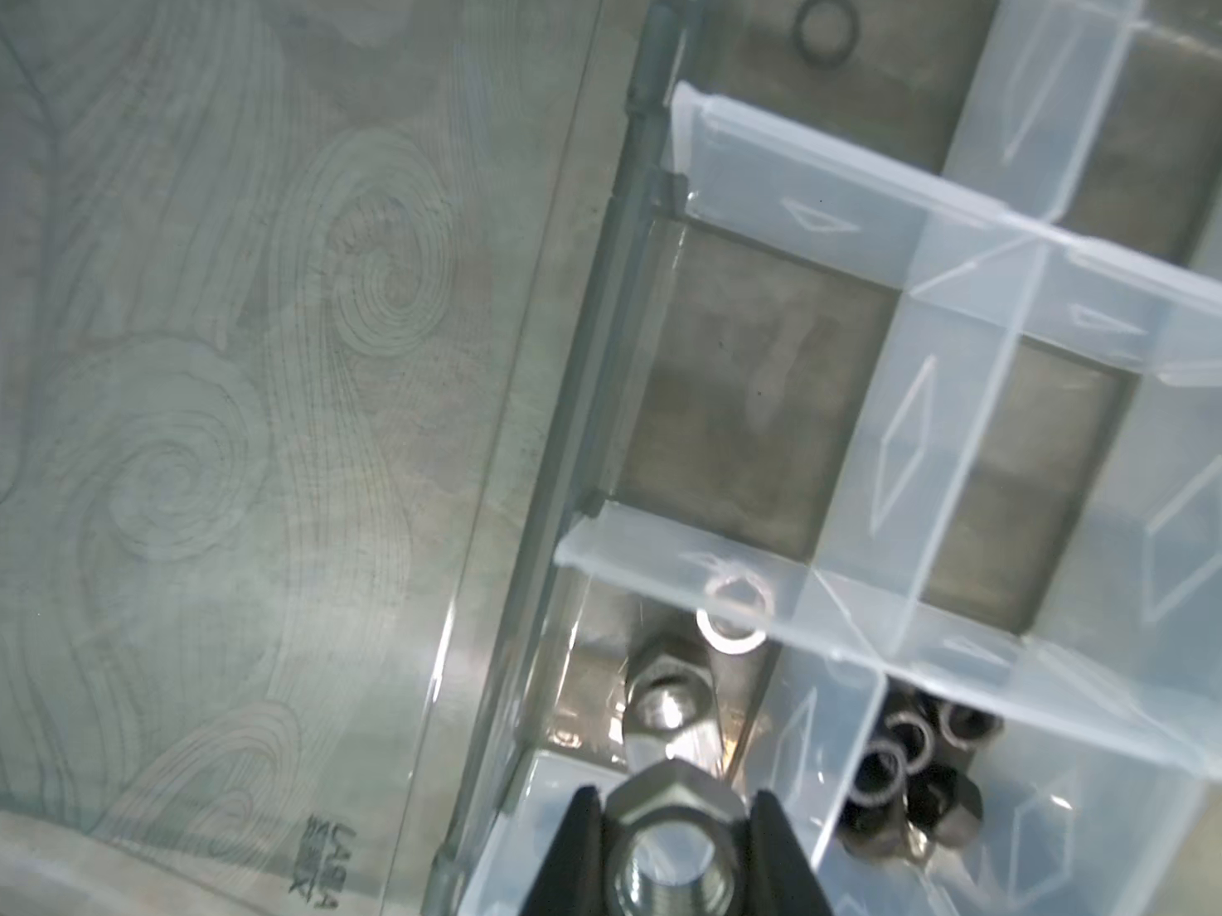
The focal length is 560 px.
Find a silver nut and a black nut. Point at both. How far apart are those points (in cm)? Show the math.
Silver nut: at (670, 700), depth ≈ 14.2 cm
Black nut: at (940, 794), depth ≈ 15.4 cm
Gap in the image plane ≈ 8.0 cm
Depth gap = 15.4 - 14.2 = 1.2 cm
Total distance = √(gap in the image plane² + depth gap²) = √(8.0² + 1.2²) = 8.1 cm
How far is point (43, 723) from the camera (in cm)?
16.8
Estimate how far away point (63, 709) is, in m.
0.167
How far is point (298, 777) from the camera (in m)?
0.170
